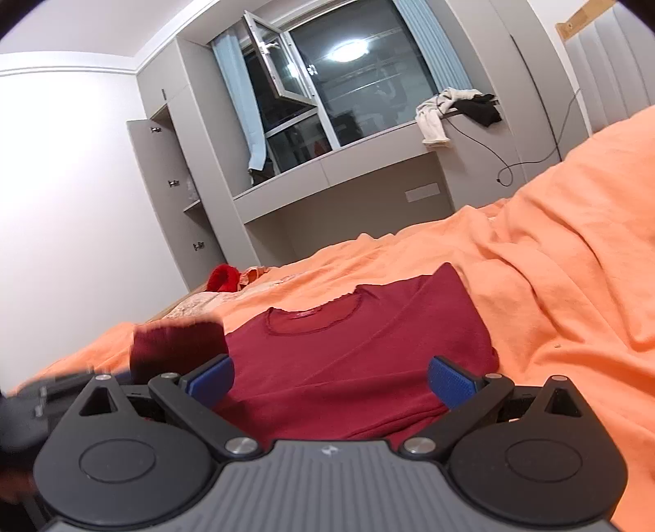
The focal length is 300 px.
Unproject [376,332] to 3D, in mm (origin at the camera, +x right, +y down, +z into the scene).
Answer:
(44, 45, 290)

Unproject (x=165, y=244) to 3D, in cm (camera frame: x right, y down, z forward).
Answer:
(-120.0, -30.0, 195.6)

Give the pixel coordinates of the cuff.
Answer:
[176, 343]

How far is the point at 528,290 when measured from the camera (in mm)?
246

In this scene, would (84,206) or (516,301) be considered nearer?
(516,301)

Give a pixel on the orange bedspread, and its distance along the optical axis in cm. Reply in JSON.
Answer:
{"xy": [573, 286], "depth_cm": 20.8}

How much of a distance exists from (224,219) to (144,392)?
2109 millimetres

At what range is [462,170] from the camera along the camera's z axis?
1463 millimetres

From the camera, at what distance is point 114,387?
0.225 ft

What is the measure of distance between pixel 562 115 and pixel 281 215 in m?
2.164

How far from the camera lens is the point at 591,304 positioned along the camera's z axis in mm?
186

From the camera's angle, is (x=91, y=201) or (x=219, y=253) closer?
(x=91, y=201)

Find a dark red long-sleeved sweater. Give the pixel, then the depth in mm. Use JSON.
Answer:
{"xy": [360, 348], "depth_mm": 275}

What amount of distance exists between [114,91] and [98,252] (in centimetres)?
138.4

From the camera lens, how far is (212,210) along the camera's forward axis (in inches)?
79.04

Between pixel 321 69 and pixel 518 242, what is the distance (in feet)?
8.390

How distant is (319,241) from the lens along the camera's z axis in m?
2.405

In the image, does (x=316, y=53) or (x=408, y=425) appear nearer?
(x=408, y=425)

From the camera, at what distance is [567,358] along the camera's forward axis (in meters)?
0.159

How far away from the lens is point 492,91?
126.3 cm
